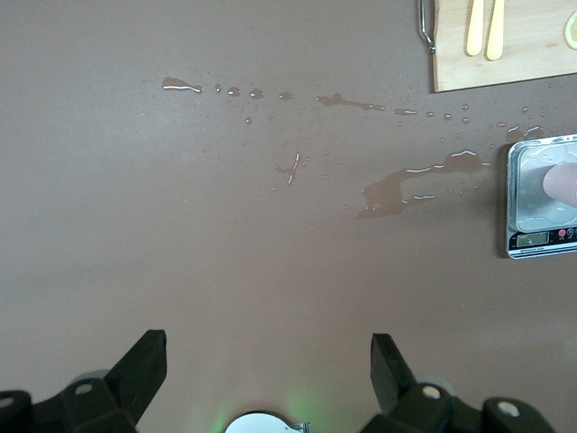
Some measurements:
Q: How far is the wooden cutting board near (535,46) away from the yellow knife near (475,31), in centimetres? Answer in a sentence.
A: The Euclidean distance from the wooden cutting board near (535,46) to the yellow knife near (475,31) measures 9.9 centimeters.
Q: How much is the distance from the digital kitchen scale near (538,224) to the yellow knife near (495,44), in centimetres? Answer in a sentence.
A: The Euclidean distance from the digital kitchen scale near (538,224) to the yellow knife near (495,44) measures 29.6 centimeters.
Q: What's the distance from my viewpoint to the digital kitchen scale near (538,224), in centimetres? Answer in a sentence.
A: The camera sees the digital kitchen scale near (538,224) at a depth of 57.7 centimeters.
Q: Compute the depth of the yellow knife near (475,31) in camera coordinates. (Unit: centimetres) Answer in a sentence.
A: The z-distance from the camera to the yellow knife near (475,31) is 51.8 centimeters.
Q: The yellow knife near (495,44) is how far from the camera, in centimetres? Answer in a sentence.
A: The distance from the camera to the yellow knife near (495,44) comes out to 52.2 centimeters.
